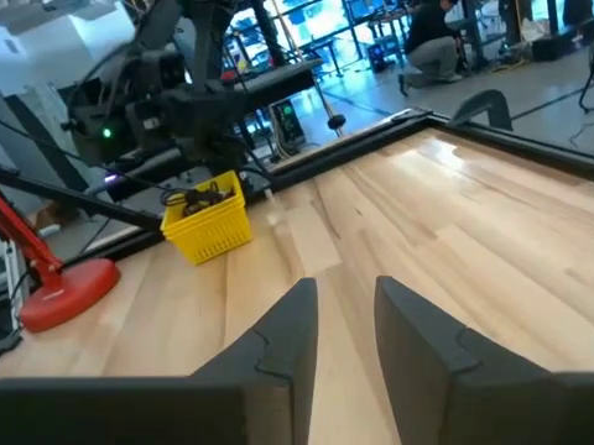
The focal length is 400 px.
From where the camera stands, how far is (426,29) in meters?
3.952

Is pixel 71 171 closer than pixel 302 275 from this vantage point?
No

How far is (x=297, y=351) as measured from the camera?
65 mm

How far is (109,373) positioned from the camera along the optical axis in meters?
0.409

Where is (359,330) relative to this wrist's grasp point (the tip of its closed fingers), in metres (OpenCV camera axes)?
(0.037, 0.069, 0.215)

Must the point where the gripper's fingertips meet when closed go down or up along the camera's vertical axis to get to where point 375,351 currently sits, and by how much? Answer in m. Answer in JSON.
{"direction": "down", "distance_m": 0.078}

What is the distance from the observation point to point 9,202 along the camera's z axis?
61.6 centimetres

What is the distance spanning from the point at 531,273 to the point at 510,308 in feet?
0.138

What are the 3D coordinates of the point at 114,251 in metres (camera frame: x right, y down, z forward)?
(-0.321, 0.051, 0.715)

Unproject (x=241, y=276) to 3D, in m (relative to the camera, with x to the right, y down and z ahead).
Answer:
(-0.066, 0.065, 0.484)

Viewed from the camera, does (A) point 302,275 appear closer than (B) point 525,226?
No

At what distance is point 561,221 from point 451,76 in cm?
433.6

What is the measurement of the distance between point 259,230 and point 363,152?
252 millimetres

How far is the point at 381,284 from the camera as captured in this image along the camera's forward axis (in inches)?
3.94

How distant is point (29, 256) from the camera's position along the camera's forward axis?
609mm

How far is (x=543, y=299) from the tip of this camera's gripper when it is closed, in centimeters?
23.8

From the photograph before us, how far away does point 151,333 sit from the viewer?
448mm

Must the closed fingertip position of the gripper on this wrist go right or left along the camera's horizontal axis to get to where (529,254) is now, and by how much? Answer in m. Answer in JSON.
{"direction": "right", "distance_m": 0.178}

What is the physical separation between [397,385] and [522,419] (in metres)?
0.042

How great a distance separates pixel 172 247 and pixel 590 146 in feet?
7.642

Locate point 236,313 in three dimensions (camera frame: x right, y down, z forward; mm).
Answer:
(-62, 94, 417)

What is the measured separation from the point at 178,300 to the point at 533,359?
1.256 feet

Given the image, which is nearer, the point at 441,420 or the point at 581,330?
the point at 441,420

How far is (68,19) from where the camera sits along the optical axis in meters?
4.570

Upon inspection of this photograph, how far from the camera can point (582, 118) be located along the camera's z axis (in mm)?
2427

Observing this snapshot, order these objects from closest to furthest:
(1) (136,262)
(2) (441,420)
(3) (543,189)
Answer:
(2) (441,420), (3) (543,189), (1) (136,262)

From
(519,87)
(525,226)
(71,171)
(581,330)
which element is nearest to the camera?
(581,330)
